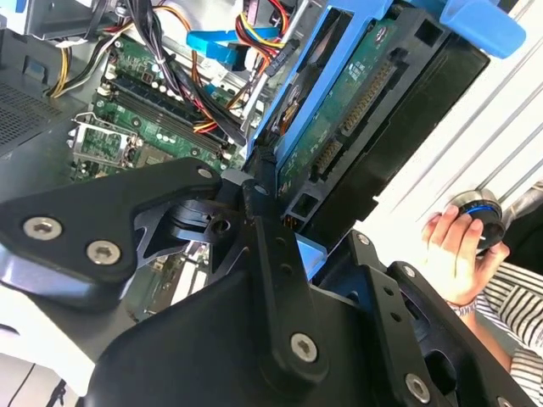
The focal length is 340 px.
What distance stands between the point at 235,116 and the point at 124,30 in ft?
0.451

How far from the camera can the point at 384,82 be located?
102 mm

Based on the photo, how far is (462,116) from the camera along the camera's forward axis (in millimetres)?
396

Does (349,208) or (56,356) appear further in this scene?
(349,208)

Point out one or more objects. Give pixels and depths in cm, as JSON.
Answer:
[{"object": "disk", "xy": [356, 94], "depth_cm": 10.6}]

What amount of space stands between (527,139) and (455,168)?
0.087m

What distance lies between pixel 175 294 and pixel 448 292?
0.375 meters

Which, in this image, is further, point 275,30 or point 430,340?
point 275,30

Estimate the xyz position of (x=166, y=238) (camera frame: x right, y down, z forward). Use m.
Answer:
(-0.032, 0.011, 0.105)

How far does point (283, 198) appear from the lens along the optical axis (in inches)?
5.04

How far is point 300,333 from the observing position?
0.065 metres

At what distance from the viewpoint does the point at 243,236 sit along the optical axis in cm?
10.3

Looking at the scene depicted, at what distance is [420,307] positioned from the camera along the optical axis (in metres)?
0.105

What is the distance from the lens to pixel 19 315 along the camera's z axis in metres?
0.063

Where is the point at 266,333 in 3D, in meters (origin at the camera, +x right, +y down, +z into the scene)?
(-0.001, 0.025, 0.064)

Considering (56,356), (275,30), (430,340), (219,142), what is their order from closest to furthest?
(56,356)
(430,340)
(275,30)
(219,142)

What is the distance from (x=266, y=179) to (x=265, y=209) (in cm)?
2.5

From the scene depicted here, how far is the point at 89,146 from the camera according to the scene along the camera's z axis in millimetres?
409
